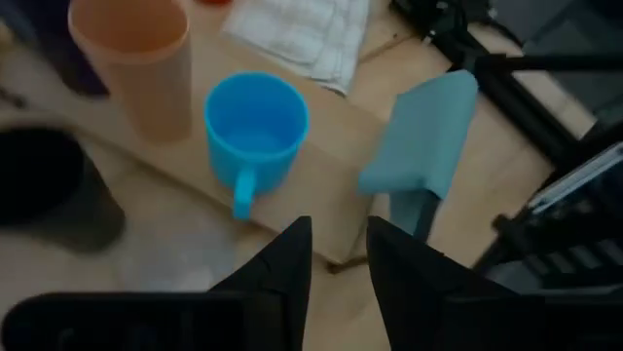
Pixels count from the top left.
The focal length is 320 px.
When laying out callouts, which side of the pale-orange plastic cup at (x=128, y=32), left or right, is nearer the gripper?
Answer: Right
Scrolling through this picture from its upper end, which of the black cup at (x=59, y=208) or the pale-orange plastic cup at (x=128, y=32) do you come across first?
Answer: The pale-orange plastic cup
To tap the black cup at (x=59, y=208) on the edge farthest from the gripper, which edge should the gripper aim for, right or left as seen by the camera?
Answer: Left
